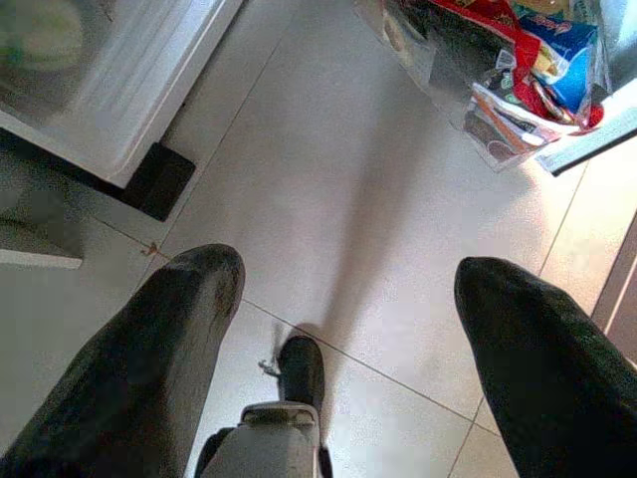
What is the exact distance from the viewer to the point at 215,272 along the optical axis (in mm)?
83

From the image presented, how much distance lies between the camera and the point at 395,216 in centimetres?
64.6

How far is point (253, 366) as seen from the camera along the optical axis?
0.636 meters

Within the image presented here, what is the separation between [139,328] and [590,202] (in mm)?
751

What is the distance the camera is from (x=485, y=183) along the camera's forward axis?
64.9 cm

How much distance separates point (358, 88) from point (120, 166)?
396 mm

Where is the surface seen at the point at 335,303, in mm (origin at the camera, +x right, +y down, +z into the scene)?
(28, 109, 637)

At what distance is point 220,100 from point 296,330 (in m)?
0.401

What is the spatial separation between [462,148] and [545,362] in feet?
2.093

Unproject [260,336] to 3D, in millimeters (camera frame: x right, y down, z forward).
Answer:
(-92, 162, 641)

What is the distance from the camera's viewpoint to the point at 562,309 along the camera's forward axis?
6.9 centimetres

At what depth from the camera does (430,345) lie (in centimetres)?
62.0

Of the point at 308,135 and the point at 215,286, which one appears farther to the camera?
the point at 308,135

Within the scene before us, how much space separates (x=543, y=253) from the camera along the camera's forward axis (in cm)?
64.3

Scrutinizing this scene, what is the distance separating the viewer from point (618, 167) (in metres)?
0.655

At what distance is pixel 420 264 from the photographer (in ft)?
2.083

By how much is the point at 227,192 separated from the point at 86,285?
0.278m

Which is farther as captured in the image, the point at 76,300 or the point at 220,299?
the point at 76,300

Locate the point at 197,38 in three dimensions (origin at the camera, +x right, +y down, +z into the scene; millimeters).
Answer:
(-190, -308, 634)

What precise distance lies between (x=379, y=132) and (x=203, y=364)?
625 mm

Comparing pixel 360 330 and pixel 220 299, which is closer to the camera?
pixel 220 299
